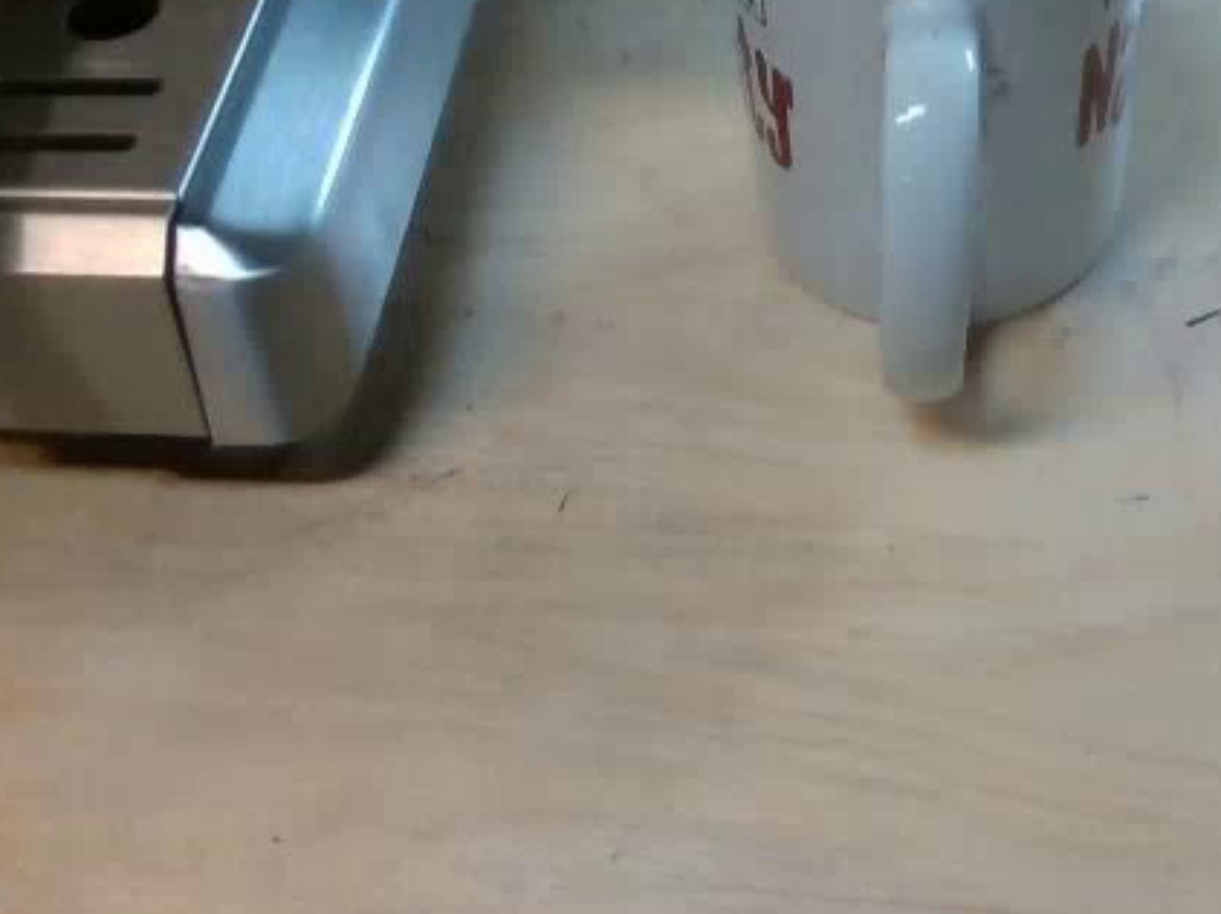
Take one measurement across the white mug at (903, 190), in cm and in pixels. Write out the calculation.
True size ≈ 7.4 cm
Edge pixels: (762, 190), (1121, 190)
Size in the image = 1121 - 762 = 359 px
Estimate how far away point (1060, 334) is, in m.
0.37
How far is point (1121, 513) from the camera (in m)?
0.35
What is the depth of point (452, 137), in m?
0.41
